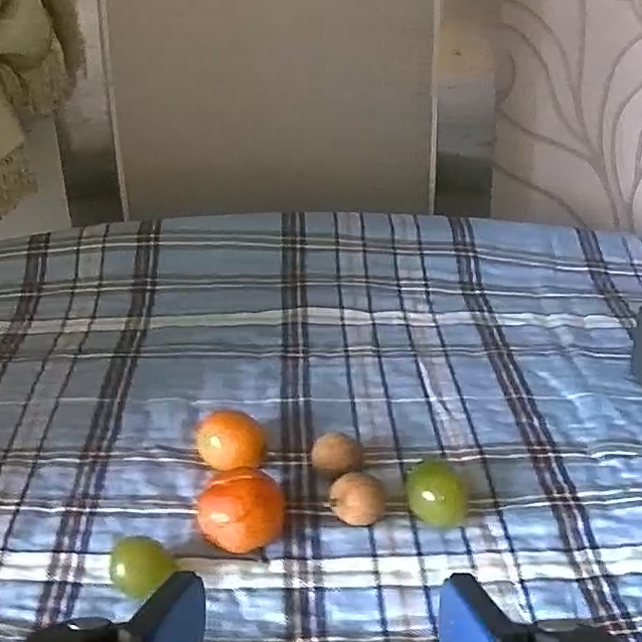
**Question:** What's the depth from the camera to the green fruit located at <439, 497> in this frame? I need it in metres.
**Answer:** 0.334 m from the camera.

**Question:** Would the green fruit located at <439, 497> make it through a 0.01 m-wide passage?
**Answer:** no

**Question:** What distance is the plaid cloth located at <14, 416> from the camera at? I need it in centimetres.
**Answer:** Close to 41.5 cm.

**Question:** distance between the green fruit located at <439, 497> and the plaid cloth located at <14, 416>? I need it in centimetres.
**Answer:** It comes to 24.9 cm.

